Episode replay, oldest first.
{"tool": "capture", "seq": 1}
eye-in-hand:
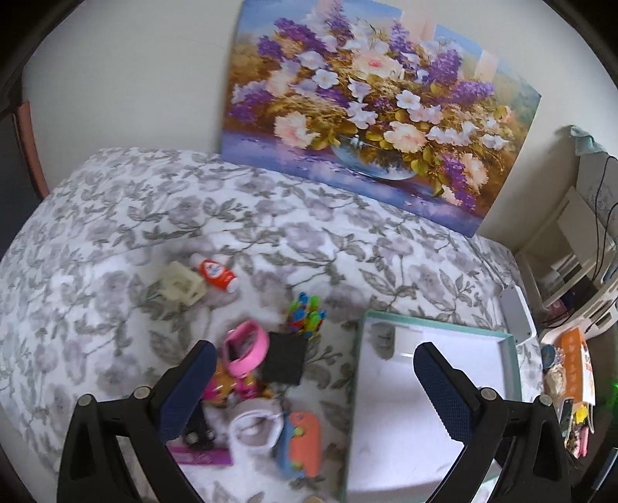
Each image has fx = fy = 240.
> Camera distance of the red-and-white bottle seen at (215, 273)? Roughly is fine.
Approximately 0.27 m
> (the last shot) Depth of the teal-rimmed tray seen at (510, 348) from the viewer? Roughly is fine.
Approximately 0.28 m
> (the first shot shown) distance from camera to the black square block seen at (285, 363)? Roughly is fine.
Approximately 0.22 m
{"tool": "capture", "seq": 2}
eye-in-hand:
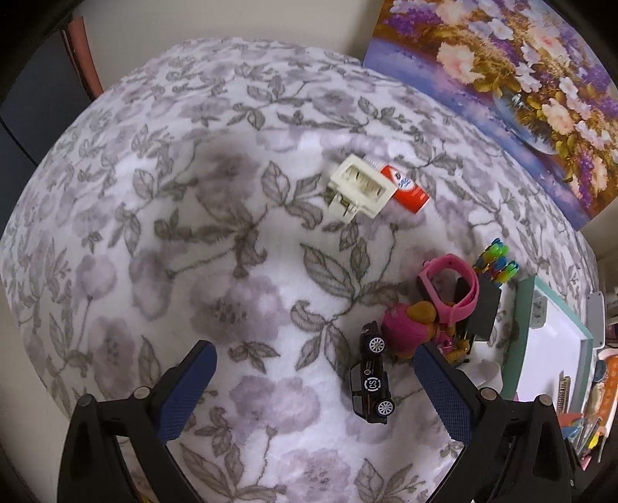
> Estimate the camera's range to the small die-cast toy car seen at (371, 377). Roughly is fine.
Approximately 0.14 m
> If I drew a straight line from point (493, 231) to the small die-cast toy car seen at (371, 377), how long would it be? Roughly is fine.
Approximately 0.22 m
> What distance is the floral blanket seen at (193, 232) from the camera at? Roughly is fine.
Approximately 0.18 m
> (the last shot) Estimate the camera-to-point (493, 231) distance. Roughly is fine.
Approximately 0.22 m
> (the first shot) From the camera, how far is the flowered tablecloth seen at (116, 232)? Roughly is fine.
Approximately 0.29 m
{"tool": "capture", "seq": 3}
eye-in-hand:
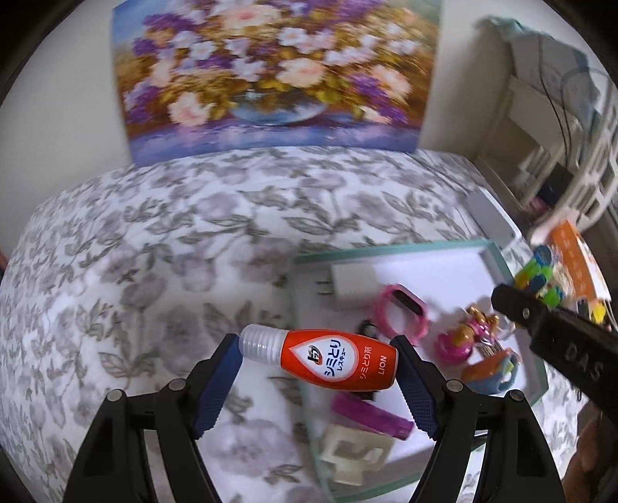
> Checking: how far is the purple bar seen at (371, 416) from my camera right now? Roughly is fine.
Approximately 0.17 m
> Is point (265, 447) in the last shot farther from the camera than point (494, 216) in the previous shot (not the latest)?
No
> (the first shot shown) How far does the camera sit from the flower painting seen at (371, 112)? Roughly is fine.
Approximately 0.34 m
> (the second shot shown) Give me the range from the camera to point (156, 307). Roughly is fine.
Approximately 0.16 m
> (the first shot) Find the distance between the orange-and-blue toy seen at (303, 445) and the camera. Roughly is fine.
Approximately 0.18 m
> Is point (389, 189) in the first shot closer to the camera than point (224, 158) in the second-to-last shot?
No
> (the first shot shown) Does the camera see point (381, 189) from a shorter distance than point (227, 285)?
No
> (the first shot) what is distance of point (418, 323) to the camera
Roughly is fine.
Approximately 0.28 m
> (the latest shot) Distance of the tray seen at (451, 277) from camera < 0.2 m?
No
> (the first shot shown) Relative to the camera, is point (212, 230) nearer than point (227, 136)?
Yes
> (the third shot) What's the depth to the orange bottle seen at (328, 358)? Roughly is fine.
Approximately 0.10 m
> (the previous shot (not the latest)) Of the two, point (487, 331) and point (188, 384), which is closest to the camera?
Point (188, 384)
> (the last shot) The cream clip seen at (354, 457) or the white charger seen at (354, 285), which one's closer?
The cream clip
